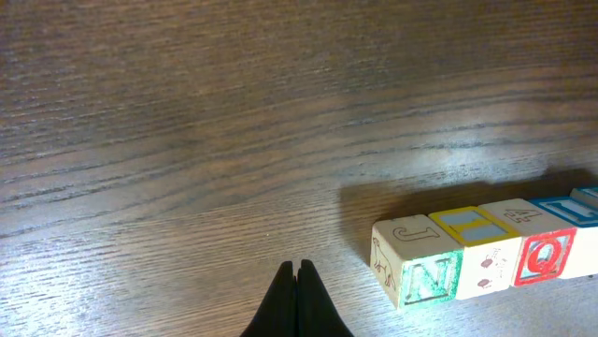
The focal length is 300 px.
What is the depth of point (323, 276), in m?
0.159
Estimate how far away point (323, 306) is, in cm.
6.7
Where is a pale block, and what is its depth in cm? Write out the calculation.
Location: (489, 238)
Opposite edges: (469, 207), (495, 290)
Apparent size = √((495 - 469)² + (290 - 207)²) = 87 px
True size ≈ 4.1 cm
Depth = focal length · true size / apparent size = 300 · 4.1 / 87 = 14.1 cm
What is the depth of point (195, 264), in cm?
14.0
